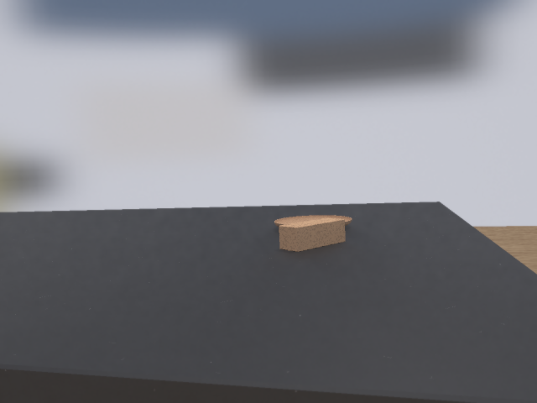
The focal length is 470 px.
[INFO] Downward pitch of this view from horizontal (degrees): 5
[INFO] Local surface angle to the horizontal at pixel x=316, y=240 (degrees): 90
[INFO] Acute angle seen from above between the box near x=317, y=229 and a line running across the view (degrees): 40
